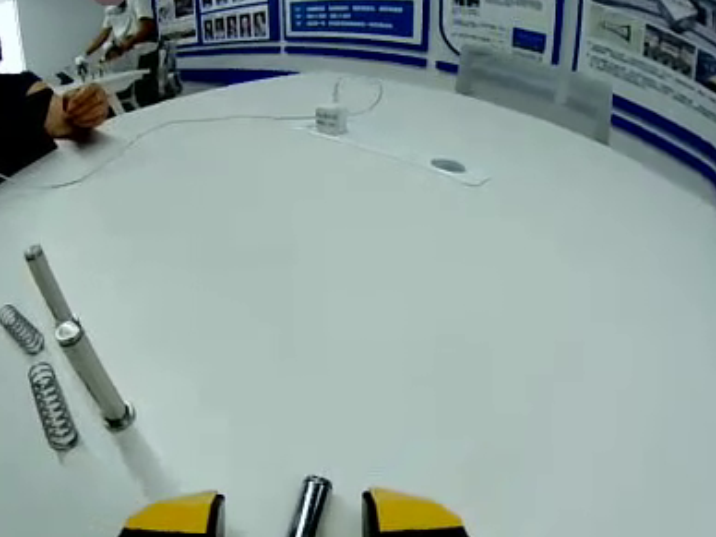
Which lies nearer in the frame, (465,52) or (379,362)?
(379,362)

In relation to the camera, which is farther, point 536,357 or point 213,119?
point 213,119

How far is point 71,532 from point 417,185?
0.378 metres

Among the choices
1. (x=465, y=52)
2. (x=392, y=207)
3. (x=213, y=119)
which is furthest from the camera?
(x=465, y=52)

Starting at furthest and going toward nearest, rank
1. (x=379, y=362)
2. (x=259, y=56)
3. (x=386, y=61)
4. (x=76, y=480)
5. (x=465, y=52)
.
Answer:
(x=259, y=56) → (x=386, y=61) → (x=465, y=52) → (x=379, y=362) → (x=76, y=480)

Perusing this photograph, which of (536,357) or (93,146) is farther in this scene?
(93,146)

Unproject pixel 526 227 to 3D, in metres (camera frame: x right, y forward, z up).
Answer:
(0.153, 0.328, 0.039)

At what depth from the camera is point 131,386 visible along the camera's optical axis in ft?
0.525

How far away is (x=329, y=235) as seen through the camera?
28.6cm

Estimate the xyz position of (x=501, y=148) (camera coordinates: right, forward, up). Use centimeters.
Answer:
(21.7, 53.7, 18.1)

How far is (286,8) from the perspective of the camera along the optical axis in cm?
239.7

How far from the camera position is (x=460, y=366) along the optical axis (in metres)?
0.191

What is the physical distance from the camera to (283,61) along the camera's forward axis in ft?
8.863

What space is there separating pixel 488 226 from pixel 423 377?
0.183 metres

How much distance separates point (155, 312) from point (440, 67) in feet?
7.461

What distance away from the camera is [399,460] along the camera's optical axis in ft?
0.478

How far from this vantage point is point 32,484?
0.105m

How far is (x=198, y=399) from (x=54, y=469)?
0.079 meters

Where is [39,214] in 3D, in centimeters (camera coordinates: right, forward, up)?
(-33.3, 31.0, 6.9)

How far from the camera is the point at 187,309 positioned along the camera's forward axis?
0.210m

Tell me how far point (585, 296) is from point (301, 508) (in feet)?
0.793

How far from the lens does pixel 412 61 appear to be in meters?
2.113

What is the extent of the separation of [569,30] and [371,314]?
2052 mm
